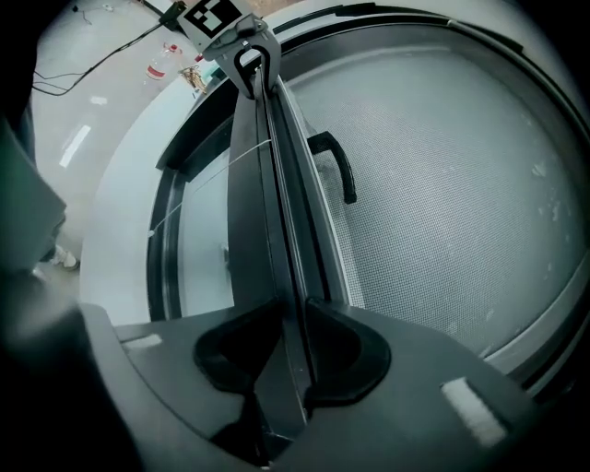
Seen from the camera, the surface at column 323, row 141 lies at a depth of 16.4 cm.
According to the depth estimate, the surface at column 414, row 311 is 12.7 cm from the camera.
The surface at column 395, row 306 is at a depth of 13.4 cm.
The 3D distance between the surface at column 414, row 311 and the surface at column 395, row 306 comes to 2.9 cm.
